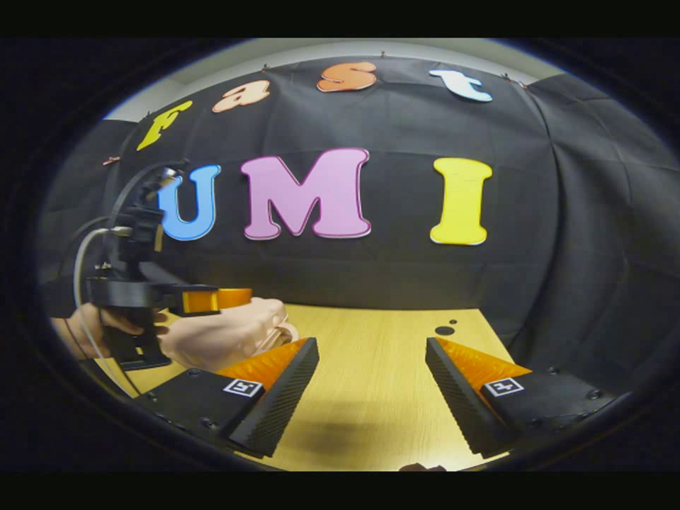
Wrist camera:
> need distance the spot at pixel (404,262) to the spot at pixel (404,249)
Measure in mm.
42 mm.
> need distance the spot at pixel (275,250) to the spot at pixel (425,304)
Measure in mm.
497 mm.
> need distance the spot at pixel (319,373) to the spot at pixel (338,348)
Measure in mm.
103 mm.
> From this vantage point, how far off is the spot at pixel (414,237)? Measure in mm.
539 mm.
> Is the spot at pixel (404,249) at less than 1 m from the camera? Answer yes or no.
Yes.
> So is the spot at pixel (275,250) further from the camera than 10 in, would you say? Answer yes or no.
Yes.
